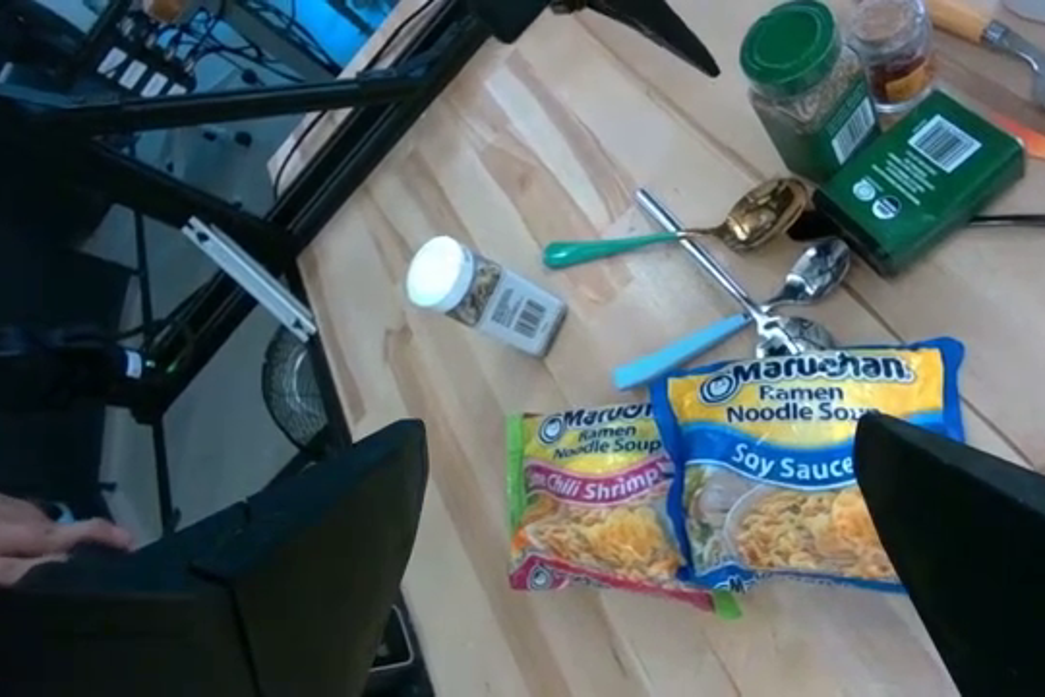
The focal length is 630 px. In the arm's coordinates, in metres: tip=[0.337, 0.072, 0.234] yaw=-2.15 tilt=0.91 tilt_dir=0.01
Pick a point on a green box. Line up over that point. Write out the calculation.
Green box: pixel (906, 192)
Going straight down, the gripper lands at: (921, 532)
Error right in the picture ≈ 0.024 m (measured parallel to the ground, though from here the point appears left of the landing spot)
Error up in the picture ≈ 0.160 m
Picture right, in the arm's axes = (cos(yaw), sin(yaw)) = (cos(-2.15), sin(-2.15)) = (-0.547, -0.837)
Picture up, in the arm's axes = (-sin(yaw), cos(yaw)) = (0.837, -0.547)
Move = error right · picture right + error up · picture up = 0.024 · (-0.547, -0.837) + 0.160 · (0.837, -0.547) = (0.121, -0.108) m
Goal = tip + move = (0.337, 0.072) + (0.121, -0.108) = (0.458, -0.036) m
Distance to move = √(0.121² + (-0.108)²) = 0.162 m
Already lined up (within 0.02 m)? 0.162 ≥ 0.02, so no
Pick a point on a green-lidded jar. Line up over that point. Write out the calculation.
Green-lidded jar: pixel (800, 64)
Going straight down, the gripper lands at: (921, 532)
Error right in the picture ≈ 0.000 m
Error up in the picture ≈ 0.195 m
Picture right, in the arm's axes = (cos(yaw), sin(yaw)) = (cos(-2.15), sin(-2.15)) = (-0.547, -0.837)
Picture up, in the arm's axes = (-sin(yaw), cos(yaw)) = (0.837, -0.547)
Move = error right · picture right + error up · picture up = 0.000 · (-0.547, -0.837) + 0.195 · (0.837, -0.547) = (0.163, -0.107) m
Goal = tip + move = (0.337, 0.072) + (0.163, -0.107) = (0.500, -0.035) m
Distance to move = √(0.163² + (-0.107)²) = 0.195 m
Already lined up (within 0.02 m)? 0.195 ≥ 0.02, so no
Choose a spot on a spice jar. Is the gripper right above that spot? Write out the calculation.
Spice jar: pixel (459, 283)
Going straight down, the gripper lands at: (921, 532)
Error right in the picture ≈ -0.202 m
Error up in the picture ≈ 0.139 m
Picture right, in the arm's axes = (cos(yaw), sin(yaw)) = (cos(-2.15), sin(-2.15)) = (-0.547, -0.837)
Picture up, in the arm's axes = (-sin(yaw), cos(yaw)) = (0.837, -0.547)
Move = error right · picture right + error up · picture up = -0.202 · (-0.547, -0.837) + 0.139 · (0.837, -0.547) = (0.227, 0.093) m
Goal = tip + move = (0.337, 0.072) + (0.227, 0.093) = (0.564, 0.165) m
Distance to move = √(0.227² + 0.093²) = 0.245 m
Lined up (within 0.02 m)? 0.245 ≥ 0.02, so no
